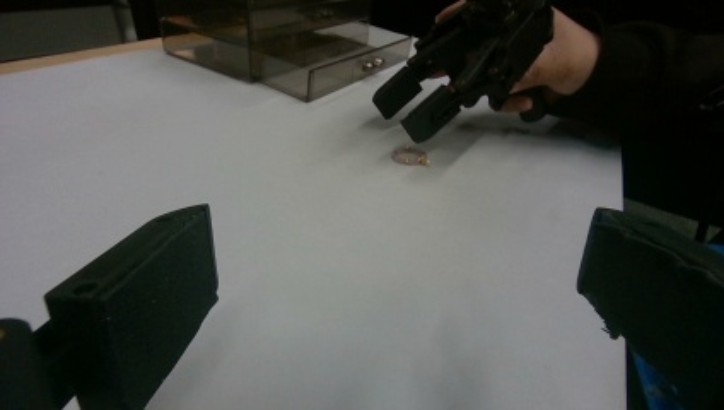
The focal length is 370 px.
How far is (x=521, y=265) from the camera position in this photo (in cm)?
20.5

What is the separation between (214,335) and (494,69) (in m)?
0.23

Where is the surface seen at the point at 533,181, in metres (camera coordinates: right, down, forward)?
(0.130, -0.018, 0.280)

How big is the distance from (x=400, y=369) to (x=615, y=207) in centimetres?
21.3

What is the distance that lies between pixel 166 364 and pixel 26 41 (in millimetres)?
1673

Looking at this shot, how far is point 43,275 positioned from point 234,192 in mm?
99

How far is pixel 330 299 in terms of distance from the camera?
17.2cm

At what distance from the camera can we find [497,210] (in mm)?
244

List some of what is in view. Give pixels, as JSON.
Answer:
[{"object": "bead ring", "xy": [410, 156]}]

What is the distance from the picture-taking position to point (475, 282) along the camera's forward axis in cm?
19.1

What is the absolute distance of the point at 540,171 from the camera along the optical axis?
0.966ft

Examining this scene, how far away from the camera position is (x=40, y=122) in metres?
0.27

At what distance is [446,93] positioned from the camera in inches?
10.28

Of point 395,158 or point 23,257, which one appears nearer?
point 23,257

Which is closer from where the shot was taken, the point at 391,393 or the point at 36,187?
the point at 391,393

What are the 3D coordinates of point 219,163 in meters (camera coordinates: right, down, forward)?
(-0.098, -0.029, 0.253)

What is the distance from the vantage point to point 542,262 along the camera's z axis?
209 mm

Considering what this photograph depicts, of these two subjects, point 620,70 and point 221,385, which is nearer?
point 221,385
